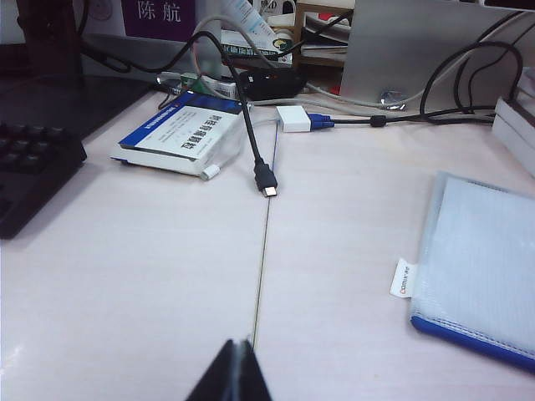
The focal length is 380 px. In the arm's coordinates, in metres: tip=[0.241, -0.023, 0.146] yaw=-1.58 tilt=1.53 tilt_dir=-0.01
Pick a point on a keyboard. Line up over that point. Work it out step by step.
Keyboard: at (39, 156)
Spot straight below the gripper: below the image
Offset right in the image: about -0.206 m
Offset up in the image: about 0.259 m
Image right, in the arm's axes = (cos(yaw), sin(yaw)) = (cos(-1.58), sin(-1.58)) = (-0.009, -1.000)
Image up, in the arm's axes = (-sin(yaw), cos(yaw)) = (1.000, -0.009)
Move = offset right * image right + offset up * image up = -0.206 * (-0.009, -1.000) + 0.259 * (1.000, -0.009) = (0.261, 0.204) m
New position = tip + move = (0.241, -0.023) + (0.261, 0.204) = (0.502, 0.181) m
Length of the move = sqrt(0.261^2 + 0.204^2) = 0.331 m
Lined up before the move (within 0.02 m)? 0.331 >= 0.02, so no
